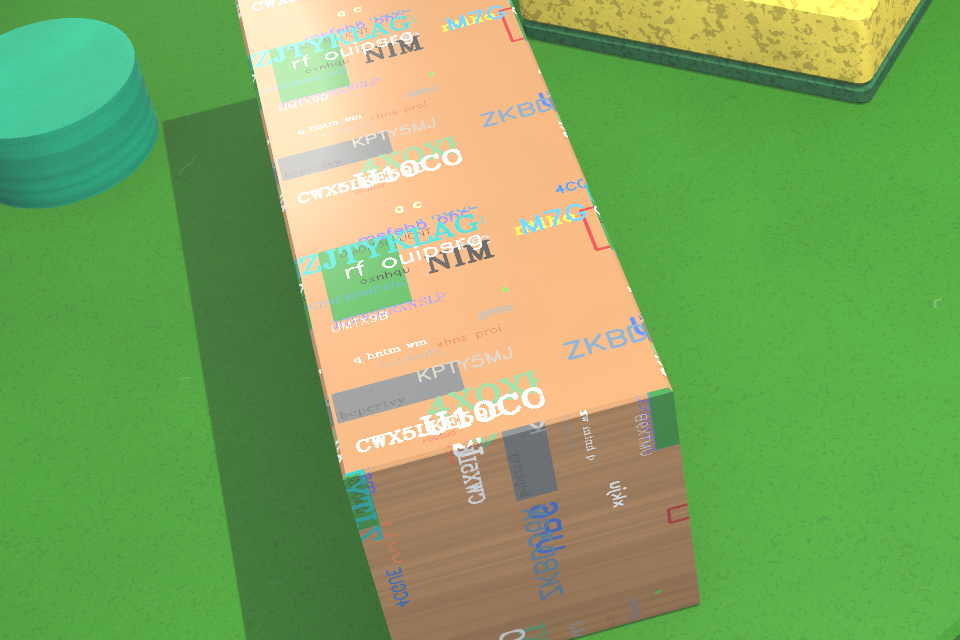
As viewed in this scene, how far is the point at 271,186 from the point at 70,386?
8.9 centimetres

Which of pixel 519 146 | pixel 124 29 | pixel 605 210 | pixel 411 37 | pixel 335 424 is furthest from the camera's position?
pixel 124 29

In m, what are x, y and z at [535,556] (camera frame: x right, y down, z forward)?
(0.012, 0.051, 0.431)

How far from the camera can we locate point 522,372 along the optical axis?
0.42 meters

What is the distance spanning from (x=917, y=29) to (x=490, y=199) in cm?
19.5

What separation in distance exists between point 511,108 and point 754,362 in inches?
3.57

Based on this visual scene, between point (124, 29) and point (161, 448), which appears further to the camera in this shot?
point (124, 29)

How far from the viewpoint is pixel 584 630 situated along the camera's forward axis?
0.45m

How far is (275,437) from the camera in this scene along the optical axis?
51.4cm

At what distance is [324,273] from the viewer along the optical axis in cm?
44.8

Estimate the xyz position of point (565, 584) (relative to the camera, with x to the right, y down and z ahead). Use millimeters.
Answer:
(19, 58, 439)

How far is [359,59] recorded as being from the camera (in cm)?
50.5

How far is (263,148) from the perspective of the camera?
0.60 meters

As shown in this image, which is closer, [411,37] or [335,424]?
[335,424]

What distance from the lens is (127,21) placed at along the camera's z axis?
0.66 m

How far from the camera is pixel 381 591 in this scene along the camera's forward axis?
0.43 m

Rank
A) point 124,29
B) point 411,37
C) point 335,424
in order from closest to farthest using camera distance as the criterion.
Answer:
1. point 335,424
2. point 411,37
3. point 124,29

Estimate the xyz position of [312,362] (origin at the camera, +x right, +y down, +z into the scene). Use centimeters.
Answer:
(-4.4, 1.1, 53.1)

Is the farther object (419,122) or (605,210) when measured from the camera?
(605,210)

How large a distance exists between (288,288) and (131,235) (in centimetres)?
5.8

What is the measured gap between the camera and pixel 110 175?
0.60 meters

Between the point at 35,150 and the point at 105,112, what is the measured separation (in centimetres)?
2.3

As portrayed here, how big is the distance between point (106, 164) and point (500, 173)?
6.88 inches
